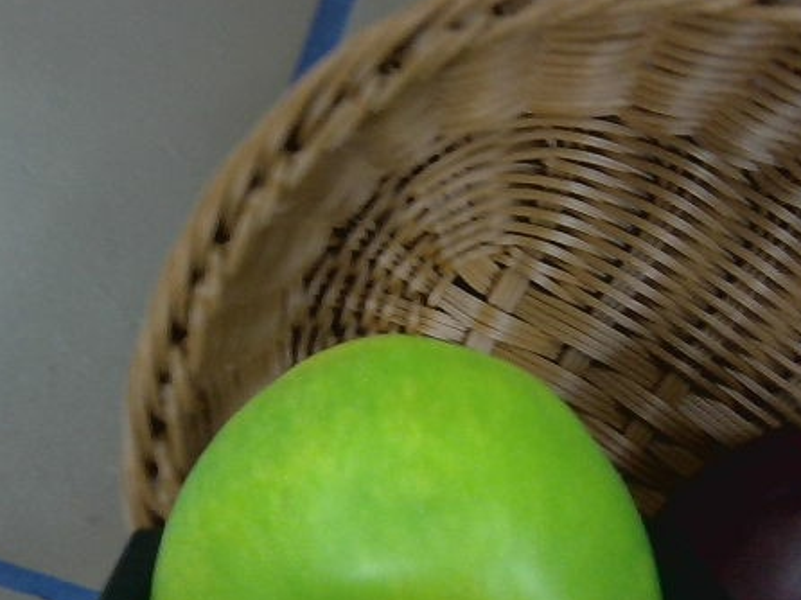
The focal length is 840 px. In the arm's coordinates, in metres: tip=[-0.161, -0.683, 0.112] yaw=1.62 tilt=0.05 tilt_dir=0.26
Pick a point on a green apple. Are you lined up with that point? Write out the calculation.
Green apple: pixel (406, 523)
Where the gripper would land: (395, 552)
Offset right in the picture ~ 0.000 m
Offset up in the picture ~ 0.020 m
Picture right, in the arm's axes = (cos(yaw), sin(yaw)) = (cos(1.62), sin(1.62)) = (-0.049, 0.999)
Picture up, in the arm's axes = (-sin(yaw), cos(yaw)) = (-0.999, -0.049)
Move = offset right * picture right + offset up * picture up = 0.000 * (-0.049, 0.999) + 0.020 * (-0.999, -0.049) = (-0.020, -0.001) m
Goal = tip + move = (-0.161, -0.683) + (-0.020, -0.001) = (-0.181, -0.684) m
Distance to move = sqrt((-0.020)**2 + (-0.001)**2) = 0.02002 m
Lined up (within 0.02 m)? 0.02002 >= 0.02, so no
